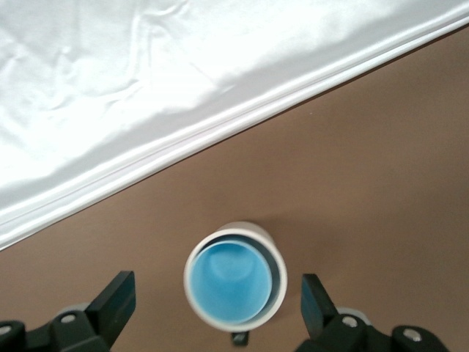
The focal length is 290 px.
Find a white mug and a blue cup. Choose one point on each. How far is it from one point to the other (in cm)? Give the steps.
White mug: at (192, 258), depth: about 26.6 cm
Blue cup: at (229, 281), depth: about 30.6 cm
Offset in the image plane: about 4.9 cm
Depth offset = 30.6 - 26.6 = 4.0 cm
Straight-line distance = sqrt(offset in the image plane^2 + depth offset^2) = sqrt(4.9^2 + 4.0^2) = 6.3 cm
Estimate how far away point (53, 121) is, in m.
0.365
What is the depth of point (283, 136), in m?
0.341
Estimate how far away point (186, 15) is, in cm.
35.3
